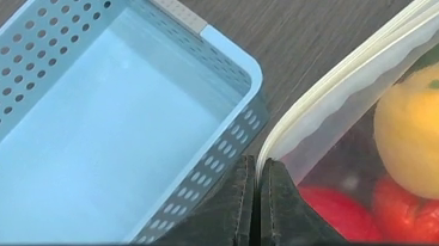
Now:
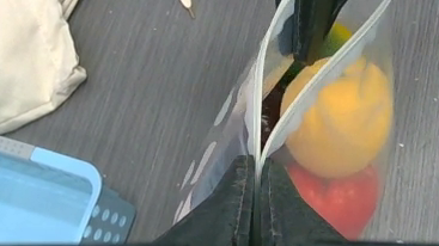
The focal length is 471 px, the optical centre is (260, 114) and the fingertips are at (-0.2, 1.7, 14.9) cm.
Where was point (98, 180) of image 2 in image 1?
[259, 80]
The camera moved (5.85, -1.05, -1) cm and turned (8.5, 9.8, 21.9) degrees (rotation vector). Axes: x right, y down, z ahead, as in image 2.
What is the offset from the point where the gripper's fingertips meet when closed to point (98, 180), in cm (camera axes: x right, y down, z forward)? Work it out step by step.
Same point in image 1: (259, 80)
Lens distortion: small
Corrected for the turn = (259, 80) rotated by (-8.5, -9.8, -21.9) degrees = (180, 167)
Shift in x = 180 − 98 = 82 px
Pixels from centre = 180 − 260 = -80 px
Depth = (focal length × move right − pixels from centre × move ahead) ÷ shift = (471 × 5.85 − (-80) × (-1)) ÷ 82 = (2755.35 − 80) ÷ 82 = 2675.35 ÷ 82 = 32.6 cm
Right of the camera = (x − centre x) × depth ÷ focal length = (98 − 260) × 32.6 ÷ 471 = -11.2 cm
Down from the camera = (y − centre y) × depth ÷ focal length = (180 − 114) × 32.6 ÷ 471 = 4.6 cm
Offset = (right, down, depth) − fingertips = (-11.2, 4.6, 32.6) − (-0.2, 1.7, 14.9) = (-11.0, 2.9, 17.7) cm
Would closing now pinch that exact spot? no
